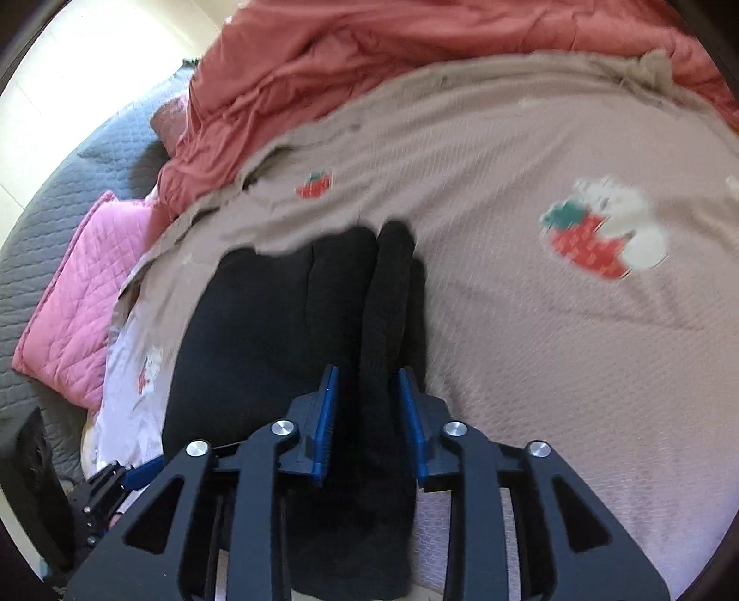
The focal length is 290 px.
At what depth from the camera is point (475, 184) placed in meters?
0.206

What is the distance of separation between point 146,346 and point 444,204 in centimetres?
51.0

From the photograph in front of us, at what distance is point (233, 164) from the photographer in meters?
0.448

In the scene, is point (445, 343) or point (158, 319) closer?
point (445, 343)

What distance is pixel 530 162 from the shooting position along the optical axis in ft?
0.619

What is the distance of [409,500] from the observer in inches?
4.35

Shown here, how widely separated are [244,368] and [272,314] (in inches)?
1.50

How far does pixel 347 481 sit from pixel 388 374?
5.4 centimetres

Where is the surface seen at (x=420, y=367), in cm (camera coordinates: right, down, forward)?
(3.0, 3.6, 15.8)

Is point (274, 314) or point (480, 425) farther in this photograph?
point (274, 314)

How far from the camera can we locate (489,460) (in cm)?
6.2

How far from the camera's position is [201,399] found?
0.145 metres

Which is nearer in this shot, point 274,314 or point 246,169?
point 274,314

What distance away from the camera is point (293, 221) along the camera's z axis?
0.304m

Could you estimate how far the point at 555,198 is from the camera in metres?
0.163

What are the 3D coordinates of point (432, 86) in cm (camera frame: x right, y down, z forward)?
(8.8, -29.2, 29.1)

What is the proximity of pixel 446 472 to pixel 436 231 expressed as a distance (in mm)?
175
